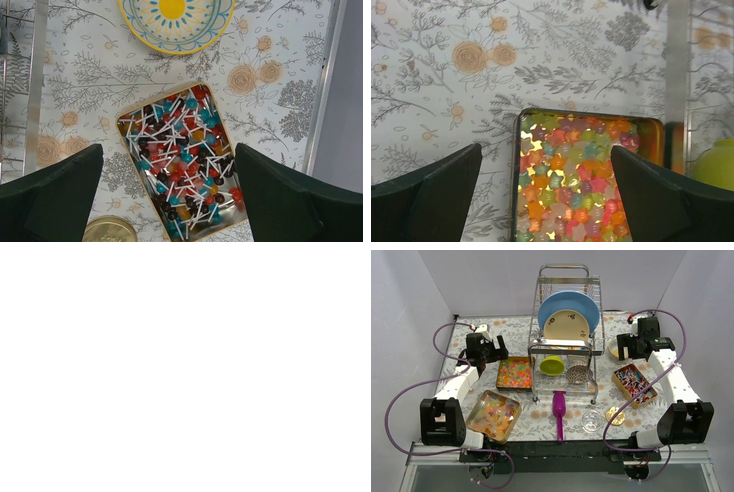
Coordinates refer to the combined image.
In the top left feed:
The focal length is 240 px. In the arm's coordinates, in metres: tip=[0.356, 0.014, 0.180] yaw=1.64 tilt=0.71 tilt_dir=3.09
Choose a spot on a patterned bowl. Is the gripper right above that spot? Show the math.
Patterned bowl: pixel (175, 8)
Going straight down, the gripper lands at: (158, 113)
Offset right in the picture: about 0.021 m
Offset up in the picture: about 0.128 m
Picture right, in the arm's axes = (cos(yaw), sin(yaw)) = (cos(1.64), sin(1.64)) = (-0.069, 0.998)
Picture up, in the arm's axes = (-sin(yaw), cos(yaw)) = (-0.998, -0.069)
Move = offset right * picture right + offset up * picture up = 0.021 * (-0.069, 0.998) + 0.128 * (-0.998, -0.069) = (-0.129, 0.012) m
Goal = tip + move = (0.356, 0.014) + (-0.129, 0.012) = (0.227, 0.026) m
Length of the move = sqrt((-0.129)^2 + 0.012^2) = 0.130 m
Lined up (within 0.02 m)? 0.130 >= 0.02, so no
